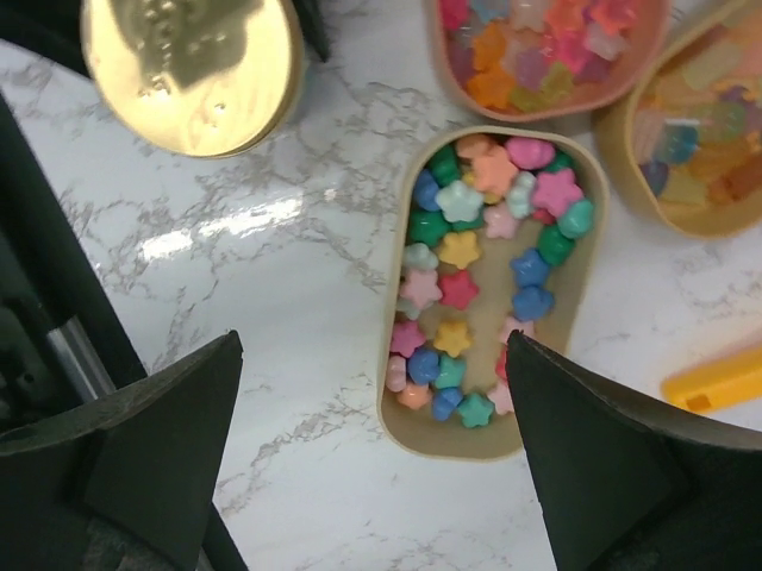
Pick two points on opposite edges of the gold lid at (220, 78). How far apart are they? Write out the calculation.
Actual size ≈ 8.1 cm
Opposite edges: (93, 78), (300, 78)
Size in the image = 300 − 93 = 207 px
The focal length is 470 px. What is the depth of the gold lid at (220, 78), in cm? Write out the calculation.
Depth = focal length × actual size / size in the image = 470 × 8.1 / 207 = 18.4 cm
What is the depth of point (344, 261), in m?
0.281
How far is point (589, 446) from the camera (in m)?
0.092
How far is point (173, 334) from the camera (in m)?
0.295
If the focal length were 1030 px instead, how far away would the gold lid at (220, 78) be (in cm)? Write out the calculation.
Depth = focal length × actual size / size in the image = 1030 × 8.1 / 207 = 40.3 cm
